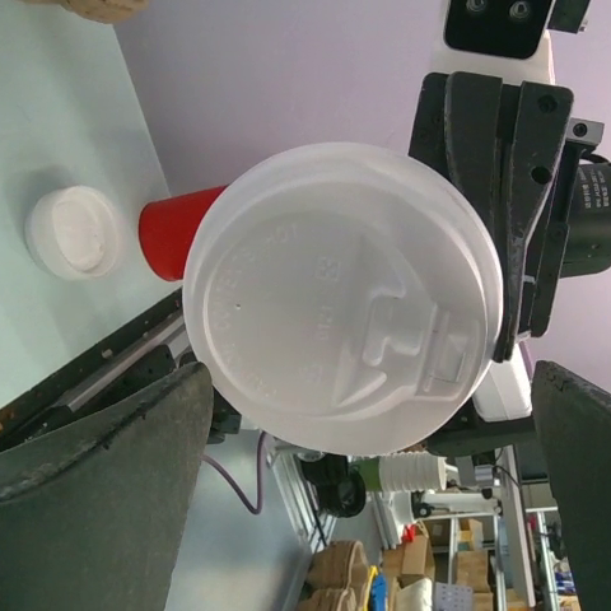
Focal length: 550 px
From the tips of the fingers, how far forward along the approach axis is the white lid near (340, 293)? 0.9 cm
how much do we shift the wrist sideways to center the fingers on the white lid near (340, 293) Left: 0.7 cm
